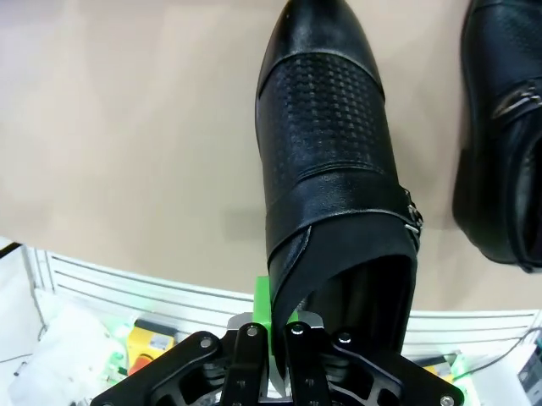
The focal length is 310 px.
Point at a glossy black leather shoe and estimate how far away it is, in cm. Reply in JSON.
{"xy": [343, 228], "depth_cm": 10.7}
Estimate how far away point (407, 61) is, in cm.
20.3
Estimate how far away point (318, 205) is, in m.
0.112
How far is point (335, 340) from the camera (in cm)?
9.9
